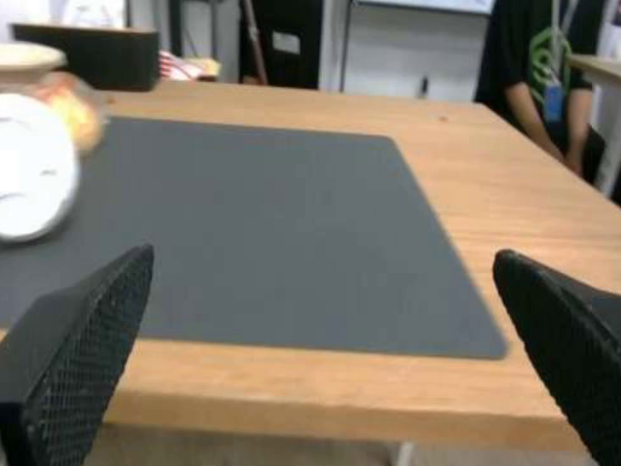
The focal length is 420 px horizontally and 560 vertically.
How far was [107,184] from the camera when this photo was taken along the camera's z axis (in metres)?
0.417

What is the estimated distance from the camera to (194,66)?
1287 millimetres

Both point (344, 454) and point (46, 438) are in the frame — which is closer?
point (46, 438)

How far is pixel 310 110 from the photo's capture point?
0.706 meters

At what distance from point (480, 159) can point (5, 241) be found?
1.809 feet

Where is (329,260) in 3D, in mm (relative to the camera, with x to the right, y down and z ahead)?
(16, 17, 343)

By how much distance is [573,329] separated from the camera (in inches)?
3.62

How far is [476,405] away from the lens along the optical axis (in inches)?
9.31

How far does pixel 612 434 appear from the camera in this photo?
8.3 cm

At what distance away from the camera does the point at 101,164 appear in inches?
17.81

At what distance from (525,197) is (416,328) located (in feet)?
0.886

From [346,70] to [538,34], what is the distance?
1.415 meters

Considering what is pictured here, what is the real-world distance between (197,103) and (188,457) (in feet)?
2.393

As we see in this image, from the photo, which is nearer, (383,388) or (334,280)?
(383,388)

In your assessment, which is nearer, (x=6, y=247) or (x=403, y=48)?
(x=6, y=247)

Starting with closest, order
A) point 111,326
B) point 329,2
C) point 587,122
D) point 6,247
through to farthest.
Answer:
point 111,326 < point 6,247 < point 587,122 < point 329,2

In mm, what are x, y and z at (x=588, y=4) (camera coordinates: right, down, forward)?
(1077, -665, 1647)

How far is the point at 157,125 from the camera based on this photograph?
580mm

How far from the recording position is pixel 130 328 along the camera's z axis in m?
0.095

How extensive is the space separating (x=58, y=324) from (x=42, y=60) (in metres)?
0.625

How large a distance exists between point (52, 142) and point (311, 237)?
220mm

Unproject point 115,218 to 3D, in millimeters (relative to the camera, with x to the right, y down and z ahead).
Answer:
(-179, -10, 368)

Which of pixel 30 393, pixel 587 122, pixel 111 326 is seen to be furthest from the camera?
pixel 587 122
